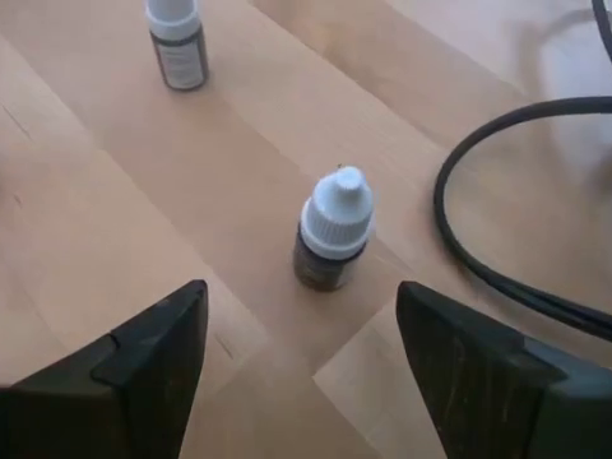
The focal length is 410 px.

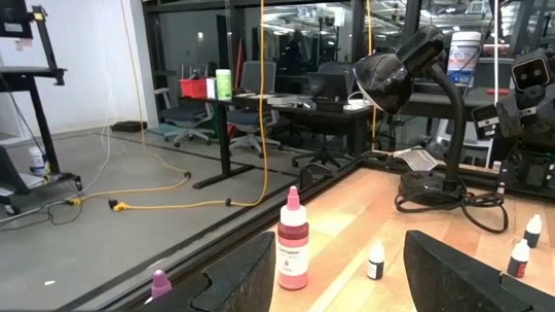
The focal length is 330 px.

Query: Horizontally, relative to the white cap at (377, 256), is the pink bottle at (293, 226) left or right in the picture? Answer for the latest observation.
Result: left
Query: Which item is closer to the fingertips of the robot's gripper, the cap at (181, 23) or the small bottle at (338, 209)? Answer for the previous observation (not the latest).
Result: small bottle
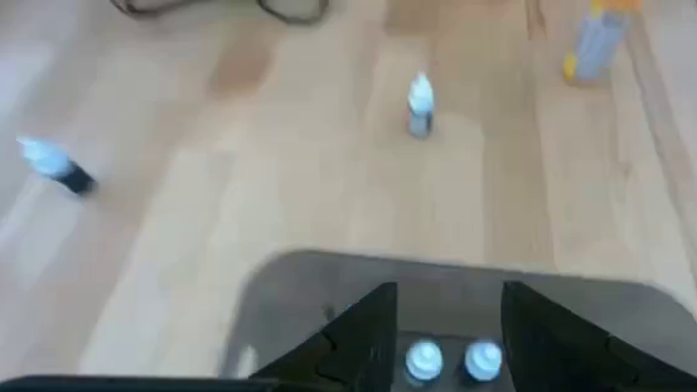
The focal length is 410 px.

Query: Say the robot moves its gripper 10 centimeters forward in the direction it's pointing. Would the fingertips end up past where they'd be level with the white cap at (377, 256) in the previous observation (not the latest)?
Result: No.
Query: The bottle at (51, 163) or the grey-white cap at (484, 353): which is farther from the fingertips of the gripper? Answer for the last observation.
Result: bottle
